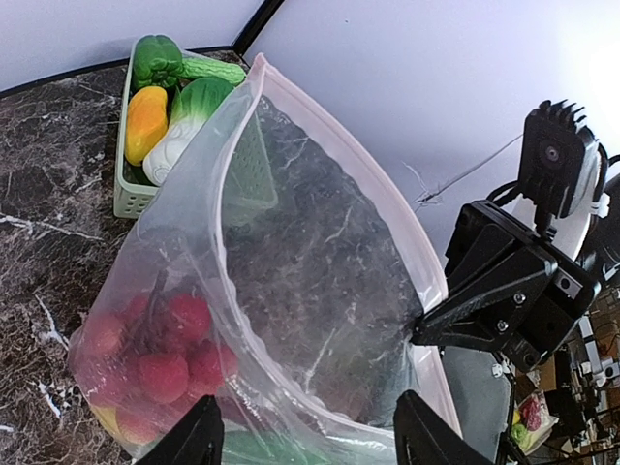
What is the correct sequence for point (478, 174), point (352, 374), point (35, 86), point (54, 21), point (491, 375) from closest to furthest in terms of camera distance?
point (352, 374) → point (54, 21) → point (35, 86) → point (478, 174) → point (491, 375)

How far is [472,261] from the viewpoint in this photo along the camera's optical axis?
155mm

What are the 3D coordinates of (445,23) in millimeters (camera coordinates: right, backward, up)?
(288, -532, 421)

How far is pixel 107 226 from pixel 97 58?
1.098ft

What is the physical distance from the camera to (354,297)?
5.78 inches

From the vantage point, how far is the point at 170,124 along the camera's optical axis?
385 millimetres

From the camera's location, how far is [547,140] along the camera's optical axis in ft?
0.401

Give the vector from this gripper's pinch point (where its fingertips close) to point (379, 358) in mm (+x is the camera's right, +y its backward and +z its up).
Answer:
(34, -53, -5)

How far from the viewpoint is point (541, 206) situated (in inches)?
5.60

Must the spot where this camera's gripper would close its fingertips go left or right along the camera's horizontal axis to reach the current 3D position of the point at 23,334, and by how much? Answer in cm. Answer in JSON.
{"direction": "left", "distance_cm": 28.5}

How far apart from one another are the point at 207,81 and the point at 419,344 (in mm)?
442

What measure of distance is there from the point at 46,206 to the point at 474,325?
43.5 centimetres

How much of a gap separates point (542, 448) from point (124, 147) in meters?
4.057

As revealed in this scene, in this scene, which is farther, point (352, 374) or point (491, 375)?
point (491, 375)

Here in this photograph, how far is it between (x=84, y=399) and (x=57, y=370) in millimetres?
40

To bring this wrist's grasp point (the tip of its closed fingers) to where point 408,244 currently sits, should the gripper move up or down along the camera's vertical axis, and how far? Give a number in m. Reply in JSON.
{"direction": "up", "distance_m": 0.049}

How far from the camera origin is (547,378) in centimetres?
250.1

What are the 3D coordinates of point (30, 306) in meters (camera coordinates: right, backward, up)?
(-0.283, -0.261, -0.076)

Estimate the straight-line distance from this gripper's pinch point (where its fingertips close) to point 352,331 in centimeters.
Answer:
5.9

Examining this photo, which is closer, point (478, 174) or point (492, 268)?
point (492, 268)

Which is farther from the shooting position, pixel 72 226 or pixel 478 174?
pixel 478 174

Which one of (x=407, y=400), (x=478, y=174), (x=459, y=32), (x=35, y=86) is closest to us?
(x=407, y=400)

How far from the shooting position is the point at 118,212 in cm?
36.0

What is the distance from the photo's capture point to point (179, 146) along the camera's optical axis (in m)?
0.321

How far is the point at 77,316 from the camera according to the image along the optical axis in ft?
0.961

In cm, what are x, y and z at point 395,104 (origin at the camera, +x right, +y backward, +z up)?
(20.4, -66.6, 28.1)

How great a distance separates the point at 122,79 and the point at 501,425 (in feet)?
3.887
